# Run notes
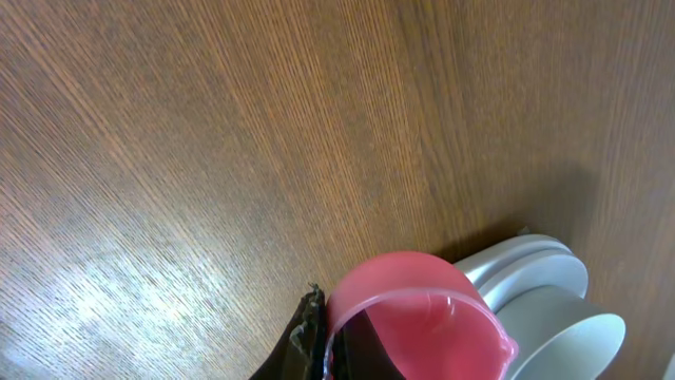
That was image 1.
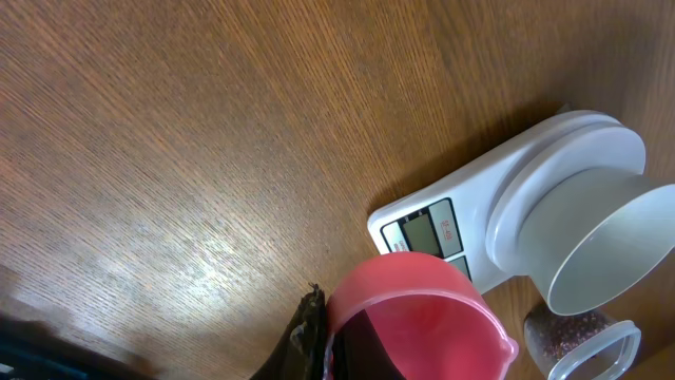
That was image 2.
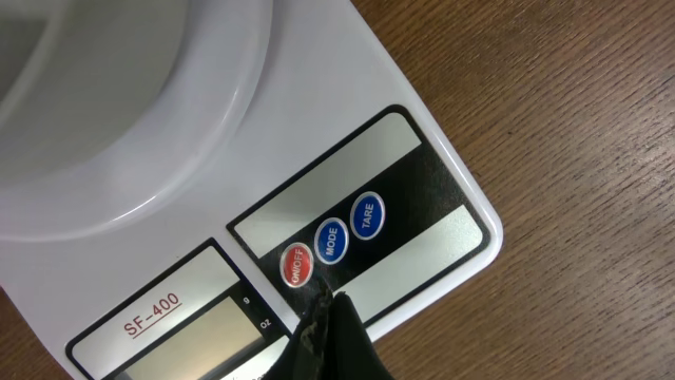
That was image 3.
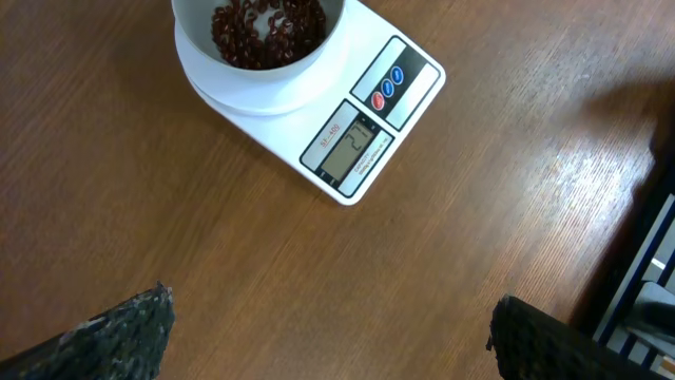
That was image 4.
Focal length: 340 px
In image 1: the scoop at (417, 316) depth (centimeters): 10.0
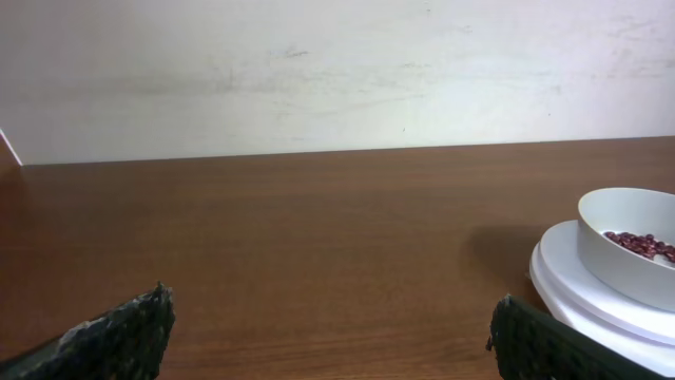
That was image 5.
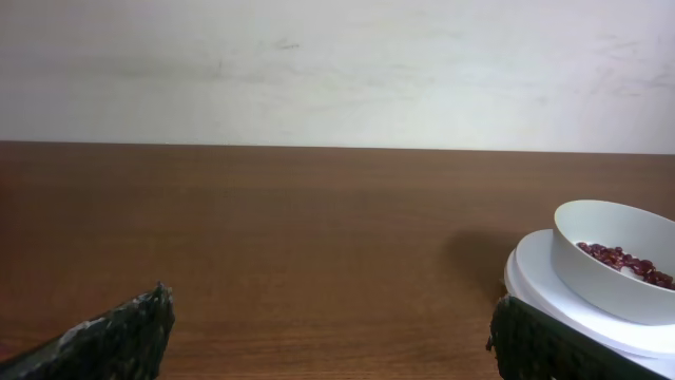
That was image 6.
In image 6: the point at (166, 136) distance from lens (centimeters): 60.3
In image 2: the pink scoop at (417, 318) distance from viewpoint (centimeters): 9.9
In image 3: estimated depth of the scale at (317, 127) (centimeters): 10.7
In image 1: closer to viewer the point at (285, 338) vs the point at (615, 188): point at (285, 338)
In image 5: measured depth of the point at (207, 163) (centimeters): 60.0
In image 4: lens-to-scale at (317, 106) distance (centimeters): 29.1
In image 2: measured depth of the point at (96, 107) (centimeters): 16.4
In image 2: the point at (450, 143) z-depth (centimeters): 24.8
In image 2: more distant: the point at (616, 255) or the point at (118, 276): point at (616, 255)
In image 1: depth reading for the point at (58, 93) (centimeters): 15.8
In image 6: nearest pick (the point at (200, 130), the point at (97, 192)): point at (97, 192)
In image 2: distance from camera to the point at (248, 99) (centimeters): 18.5
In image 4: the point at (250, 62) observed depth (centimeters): 26.8
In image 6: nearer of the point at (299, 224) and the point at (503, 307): point at (503, 307)
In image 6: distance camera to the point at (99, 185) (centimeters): 47.5
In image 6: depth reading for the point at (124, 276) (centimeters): 33.1
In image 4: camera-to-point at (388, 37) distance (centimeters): 30.1
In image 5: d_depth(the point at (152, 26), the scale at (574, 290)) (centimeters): 24.7
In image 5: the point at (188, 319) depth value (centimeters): 30.8
